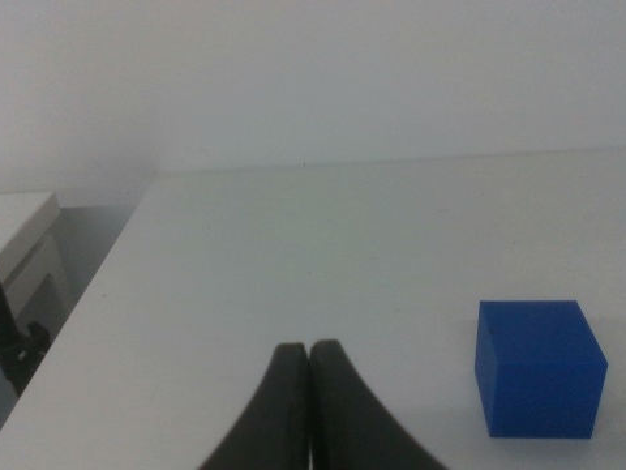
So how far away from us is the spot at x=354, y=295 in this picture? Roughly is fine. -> 42 cm.
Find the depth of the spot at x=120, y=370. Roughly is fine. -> 37 cm.
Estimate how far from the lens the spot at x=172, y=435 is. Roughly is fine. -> 32 cm.
